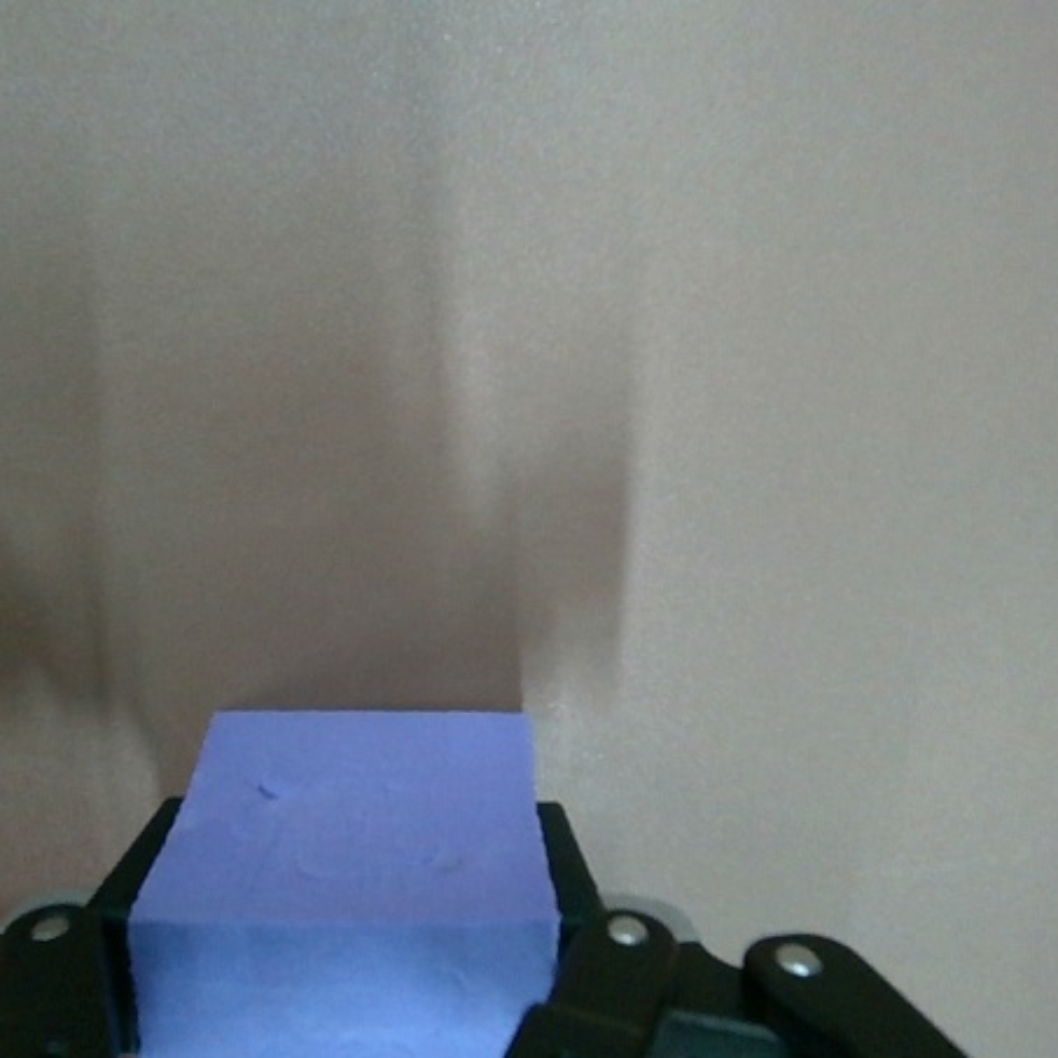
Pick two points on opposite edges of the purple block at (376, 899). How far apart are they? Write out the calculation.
Real size ~ 5.5 cm
Opposite edges: (138, 899), (554, 899)
Size in pixels = 554 - 138 = 416 px
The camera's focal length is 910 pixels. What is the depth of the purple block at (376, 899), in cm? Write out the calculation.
Distance from the camera = focal length * real size / size in pixels = 910 * 5.5 / 416 = 12.0 cm
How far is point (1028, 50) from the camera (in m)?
0.15
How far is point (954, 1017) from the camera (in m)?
0.20
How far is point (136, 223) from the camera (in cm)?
14.8
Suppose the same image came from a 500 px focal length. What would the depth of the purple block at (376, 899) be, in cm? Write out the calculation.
Distance from the camera = focal length * real size / size in pixels = 500 * 5.5 / 416 = 6.6 cm
